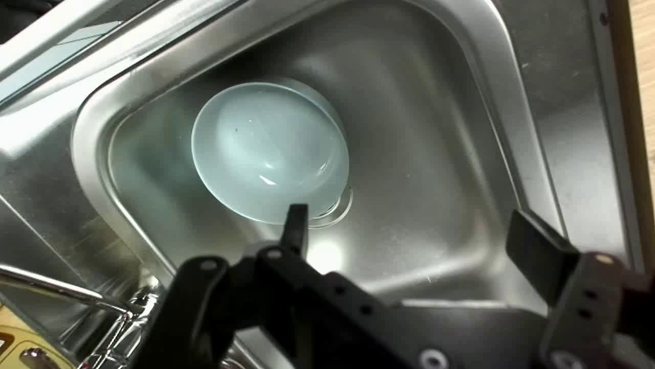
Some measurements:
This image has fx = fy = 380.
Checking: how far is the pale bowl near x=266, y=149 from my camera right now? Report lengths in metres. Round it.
Maybe 0.47 m.

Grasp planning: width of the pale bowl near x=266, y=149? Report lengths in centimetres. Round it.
Around 18 cm across.

